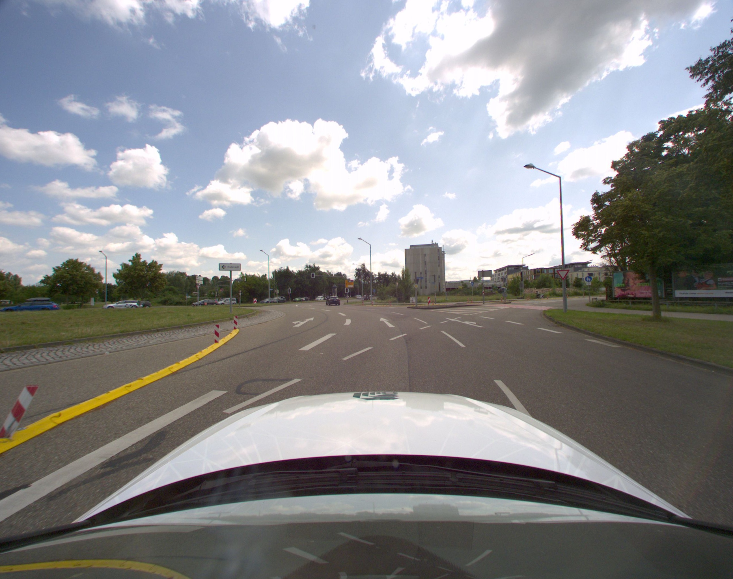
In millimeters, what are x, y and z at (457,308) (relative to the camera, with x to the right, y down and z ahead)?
(7976, 1888, 25495)

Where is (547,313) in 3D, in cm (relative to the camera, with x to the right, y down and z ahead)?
(1132, 161, 1765)

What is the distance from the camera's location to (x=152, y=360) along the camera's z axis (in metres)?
5.83

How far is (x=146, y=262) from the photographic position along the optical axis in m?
53.0

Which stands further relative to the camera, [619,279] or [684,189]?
[619,279]

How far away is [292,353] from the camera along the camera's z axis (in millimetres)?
6478

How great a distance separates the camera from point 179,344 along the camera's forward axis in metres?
7.52

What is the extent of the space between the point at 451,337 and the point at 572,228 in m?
10.6

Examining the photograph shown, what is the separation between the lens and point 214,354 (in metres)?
6.48

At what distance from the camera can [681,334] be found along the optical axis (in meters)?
9.05

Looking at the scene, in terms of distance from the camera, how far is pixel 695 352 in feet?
19.8

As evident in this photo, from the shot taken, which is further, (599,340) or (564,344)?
(599,340)

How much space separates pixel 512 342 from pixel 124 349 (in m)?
10.4

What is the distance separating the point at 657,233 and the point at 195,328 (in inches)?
748

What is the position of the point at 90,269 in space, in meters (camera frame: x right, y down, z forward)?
(-57.12, -3.79, 55.78)

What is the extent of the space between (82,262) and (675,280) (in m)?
82.6

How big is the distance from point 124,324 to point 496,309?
2413 cm

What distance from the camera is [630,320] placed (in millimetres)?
13537

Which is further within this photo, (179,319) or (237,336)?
(179,319)

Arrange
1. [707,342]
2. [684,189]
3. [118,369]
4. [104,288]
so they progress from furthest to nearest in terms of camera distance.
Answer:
[104,288] → [684,189] → [707,342] → [118,369]

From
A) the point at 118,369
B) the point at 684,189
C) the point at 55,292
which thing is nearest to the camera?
the point at 118,369

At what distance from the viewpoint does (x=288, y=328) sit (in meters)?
11.3

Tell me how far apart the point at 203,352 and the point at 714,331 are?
16765 mm
